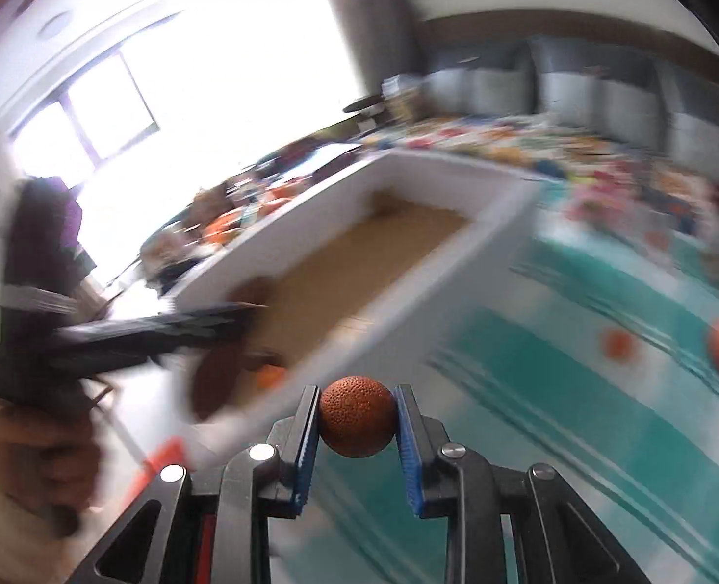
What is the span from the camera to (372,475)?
0.231 m

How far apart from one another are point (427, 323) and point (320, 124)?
1530 millimetres

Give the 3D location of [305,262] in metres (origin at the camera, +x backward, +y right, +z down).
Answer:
(-0.496, -0.089, -0.049)

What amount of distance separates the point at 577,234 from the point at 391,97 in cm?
127.9

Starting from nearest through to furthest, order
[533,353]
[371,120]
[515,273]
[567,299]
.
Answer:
[533,353] < [567,299] < [515,273] < [371,120]

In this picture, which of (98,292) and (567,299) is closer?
(567,299)

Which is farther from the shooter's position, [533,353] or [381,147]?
[381,147]

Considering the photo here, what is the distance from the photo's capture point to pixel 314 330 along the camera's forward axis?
37.6cm

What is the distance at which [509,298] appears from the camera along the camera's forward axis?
1.060 ft

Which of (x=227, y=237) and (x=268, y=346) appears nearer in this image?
(x=268, y=346)

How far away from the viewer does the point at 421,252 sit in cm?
42.4

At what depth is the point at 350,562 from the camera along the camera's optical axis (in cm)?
17.4

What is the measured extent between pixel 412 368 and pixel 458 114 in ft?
4.448

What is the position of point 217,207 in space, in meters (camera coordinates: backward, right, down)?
(-1.134, -0.590, -0.363)

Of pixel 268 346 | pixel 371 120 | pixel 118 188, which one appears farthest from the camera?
pixel 118 188

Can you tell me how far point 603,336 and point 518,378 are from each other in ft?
0.383

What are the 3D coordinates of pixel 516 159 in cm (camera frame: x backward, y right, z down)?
(-76.3, 47.2, -41.2)

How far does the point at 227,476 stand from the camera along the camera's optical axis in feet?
0.202

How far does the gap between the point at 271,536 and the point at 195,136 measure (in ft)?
10.140

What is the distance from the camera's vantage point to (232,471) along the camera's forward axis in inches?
2.50

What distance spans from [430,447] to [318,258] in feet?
1.429

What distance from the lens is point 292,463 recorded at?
7.2 cm

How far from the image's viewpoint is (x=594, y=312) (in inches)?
10.55
